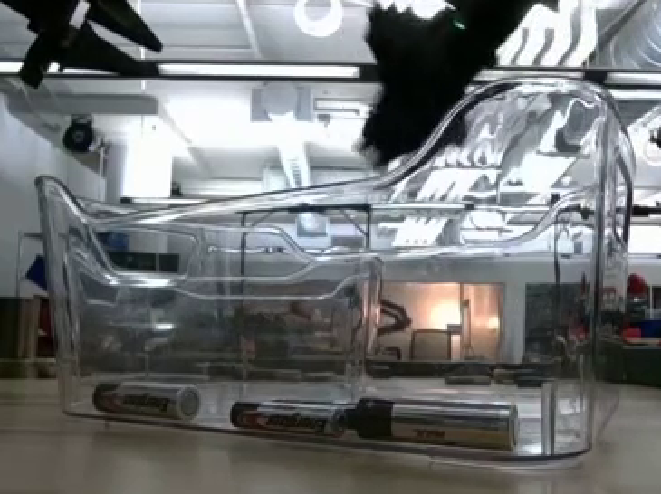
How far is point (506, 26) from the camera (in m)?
0.506
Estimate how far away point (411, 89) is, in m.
0.483
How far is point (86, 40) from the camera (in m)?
0.565
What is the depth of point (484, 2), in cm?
49.7
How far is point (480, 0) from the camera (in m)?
0.498
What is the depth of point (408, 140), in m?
0.558
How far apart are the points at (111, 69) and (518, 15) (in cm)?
38.2
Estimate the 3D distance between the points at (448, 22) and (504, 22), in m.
0.047
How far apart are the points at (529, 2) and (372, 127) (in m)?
0.171
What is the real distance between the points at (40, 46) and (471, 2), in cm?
40.5
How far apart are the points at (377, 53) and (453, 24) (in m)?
0.088
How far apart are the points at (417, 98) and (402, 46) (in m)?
0.055
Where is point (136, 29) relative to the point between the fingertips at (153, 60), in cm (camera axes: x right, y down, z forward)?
-0.3, -1.4, -3.7
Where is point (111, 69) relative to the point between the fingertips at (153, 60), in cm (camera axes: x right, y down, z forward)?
-3.8, 1.2, -0.7
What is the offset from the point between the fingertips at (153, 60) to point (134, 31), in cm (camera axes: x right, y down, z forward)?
-0.4, -1.1, -4.0
